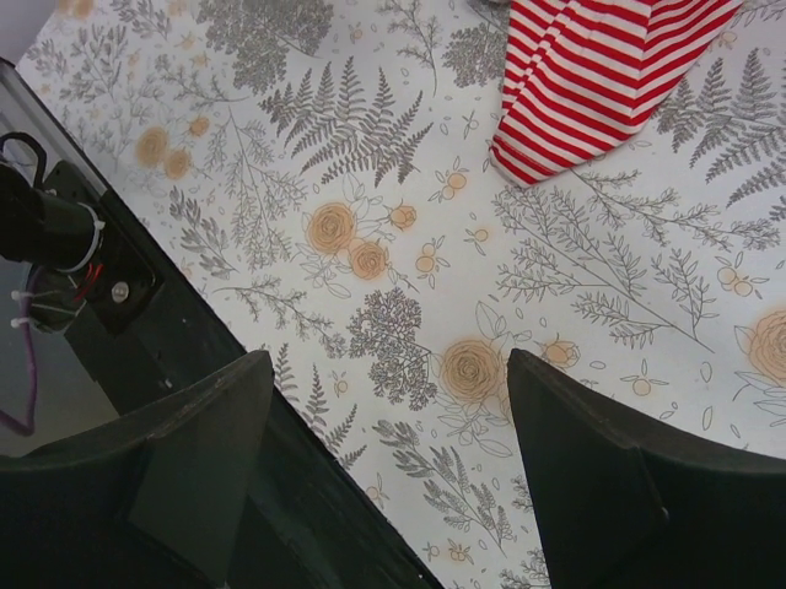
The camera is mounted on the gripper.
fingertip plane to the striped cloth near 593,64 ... 203mm
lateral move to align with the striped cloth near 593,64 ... right by 117mm
